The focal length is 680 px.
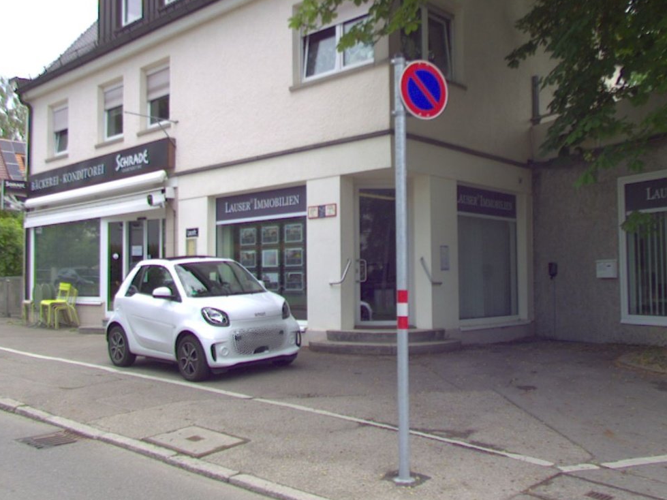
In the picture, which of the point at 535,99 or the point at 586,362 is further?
the point at 535,99

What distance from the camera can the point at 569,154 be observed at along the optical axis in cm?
1073

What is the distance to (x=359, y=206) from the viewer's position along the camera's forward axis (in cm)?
1161

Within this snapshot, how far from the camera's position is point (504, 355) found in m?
10.2

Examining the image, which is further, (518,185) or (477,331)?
(518,185)

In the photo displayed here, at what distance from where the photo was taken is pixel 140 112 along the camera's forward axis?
15.1 meters

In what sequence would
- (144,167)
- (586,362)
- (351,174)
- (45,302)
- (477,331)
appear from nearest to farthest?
(586,362)
(351,174)
(477,331)
(144,167)
(45,302)

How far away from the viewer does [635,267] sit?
1152 cm

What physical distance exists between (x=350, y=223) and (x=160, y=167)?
514 cm

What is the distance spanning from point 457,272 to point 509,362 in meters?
2.22

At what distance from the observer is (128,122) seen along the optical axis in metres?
15.3

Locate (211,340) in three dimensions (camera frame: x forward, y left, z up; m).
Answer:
(8.31, 1.49, -1.08)

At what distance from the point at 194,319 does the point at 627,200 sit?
747 cm

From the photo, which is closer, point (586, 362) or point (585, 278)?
point (586, 362)

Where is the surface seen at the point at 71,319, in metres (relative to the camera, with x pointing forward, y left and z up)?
(15.99, 6.15, -1.59)

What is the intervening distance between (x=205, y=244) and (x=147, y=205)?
1533 millimetres

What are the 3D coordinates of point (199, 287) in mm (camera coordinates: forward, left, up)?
(10459, 2059, -569)

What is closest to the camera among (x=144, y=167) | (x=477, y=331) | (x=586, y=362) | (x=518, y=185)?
(x=586, y=362)

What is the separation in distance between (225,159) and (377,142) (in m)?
3.71

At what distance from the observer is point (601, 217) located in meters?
11.9

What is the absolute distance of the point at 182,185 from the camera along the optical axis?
542 inches

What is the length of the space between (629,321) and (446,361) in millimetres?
3707

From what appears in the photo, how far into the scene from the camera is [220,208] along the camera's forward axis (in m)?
13.2
